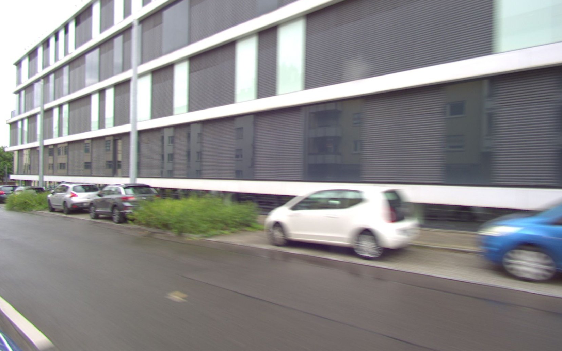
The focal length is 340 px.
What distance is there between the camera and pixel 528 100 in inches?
358

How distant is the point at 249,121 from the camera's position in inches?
625

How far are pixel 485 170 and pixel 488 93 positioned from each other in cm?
215

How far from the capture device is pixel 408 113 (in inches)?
439

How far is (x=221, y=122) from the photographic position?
56.4 feet

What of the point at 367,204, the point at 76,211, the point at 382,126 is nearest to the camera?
the point at 367,204

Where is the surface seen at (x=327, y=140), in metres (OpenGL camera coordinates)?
(1.78, 1.31, -13.10)

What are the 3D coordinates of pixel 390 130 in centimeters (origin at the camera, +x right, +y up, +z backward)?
(368, 146, -1146)

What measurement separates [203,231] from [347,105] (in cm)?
684

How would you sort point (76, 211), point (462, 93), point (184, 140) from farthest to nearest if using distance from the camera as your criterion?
point (184, 140), point (76, 211), point (462, 93)

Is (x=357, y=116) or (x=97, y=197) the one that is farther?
(x=97, y=197)

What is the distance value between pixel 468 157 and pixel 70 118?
3266cm

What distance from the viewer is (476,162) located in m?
9.81

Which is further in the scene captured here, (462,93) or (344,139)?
(344,139)

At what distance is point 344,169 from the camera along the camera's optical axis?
1254 centimetres

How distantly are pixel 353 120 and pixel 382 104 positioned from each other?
1.16 metres

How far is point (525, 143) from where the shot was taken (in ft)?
30.0

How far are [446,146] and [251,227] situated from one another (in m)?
6.58

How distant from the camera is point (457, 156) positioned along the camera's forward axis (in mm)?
10147

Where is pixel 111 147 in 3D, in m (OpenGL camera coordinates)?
(-12.78, 2.03, -25.45)

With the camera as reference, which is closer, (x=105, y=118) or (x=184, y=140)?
(x=184, y=140)

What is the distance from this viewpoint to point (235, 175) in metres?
16.4

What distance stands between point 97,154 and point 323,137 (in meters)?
21.4
